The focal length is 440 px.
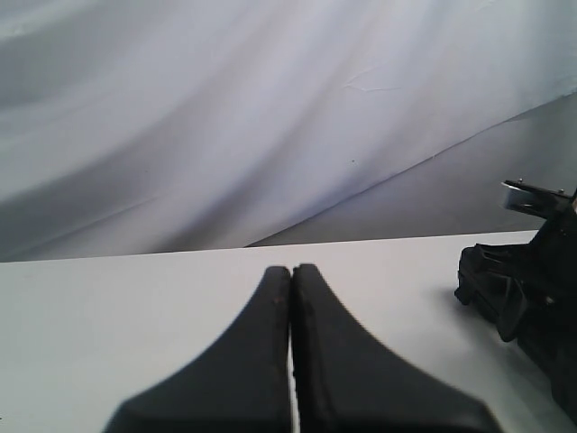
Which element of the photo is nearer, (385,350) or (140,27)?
(385,350)

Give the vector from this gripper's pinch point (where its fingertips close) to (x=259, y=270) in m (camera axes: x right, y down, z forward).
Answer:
(-0.041, 0.073, 0.511)

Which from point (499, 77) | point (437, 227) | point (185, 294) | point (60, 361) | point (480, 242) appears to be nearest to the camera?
point (60, 361)

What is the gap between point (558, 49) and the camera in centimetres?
92.3

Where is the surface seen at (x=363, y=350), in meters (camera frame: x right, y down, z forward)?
(0.013, 0.026, 0.075)

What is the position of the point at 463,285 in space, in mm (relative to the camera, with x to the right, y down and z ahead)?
(211, 106, 533)

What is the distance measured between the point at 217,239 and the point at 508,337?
67.2 cm

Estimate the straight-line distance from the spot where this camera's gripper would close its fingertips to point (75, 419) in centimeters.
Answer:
37.1

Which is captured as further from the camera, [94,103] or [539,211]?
[94,103]

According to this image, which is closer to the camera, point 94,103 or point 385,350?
point 385,350

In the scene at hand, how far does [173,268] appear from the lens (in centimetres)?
65.2

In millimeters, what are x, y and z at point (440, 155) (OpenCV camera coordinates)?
(338, -90, 983)

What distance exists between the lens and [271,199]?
97.8cm

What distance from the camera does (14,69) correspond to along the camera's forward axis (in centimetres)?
86.7

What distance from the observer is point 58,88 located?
34.64 inches

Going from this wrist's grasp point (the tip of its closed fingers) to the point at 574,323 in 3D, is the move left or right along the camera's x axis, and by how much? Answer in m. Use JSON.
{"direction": "right", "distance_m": 0.247}

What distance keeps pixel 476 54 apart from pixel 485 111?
12.1 centimetres

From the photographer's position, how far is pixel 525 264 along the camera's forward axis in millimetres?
441

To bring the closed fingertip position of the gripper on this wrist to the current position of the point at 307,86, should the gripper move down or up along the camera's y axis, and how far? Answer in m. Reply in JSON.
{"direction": "up", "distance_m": 0.258}

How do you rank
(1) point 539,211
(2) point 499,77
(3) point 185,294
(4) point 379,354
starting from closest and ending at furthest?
(4) point 379,354 < (1) point 539,211 < (3) point 185,294 < (2) point 499,77

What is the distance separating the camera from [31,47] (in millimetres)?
855

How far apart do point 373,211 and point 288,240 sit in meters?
0.20

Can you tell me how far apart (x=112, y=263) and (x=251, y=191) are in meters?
0.36

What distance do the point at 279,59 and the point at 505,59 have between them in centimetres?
46.6

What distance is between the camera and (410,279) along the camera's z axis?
588 mm

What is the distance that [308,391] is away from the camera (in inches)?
2.92

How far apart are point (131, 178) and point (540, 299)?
77.5 centimetres
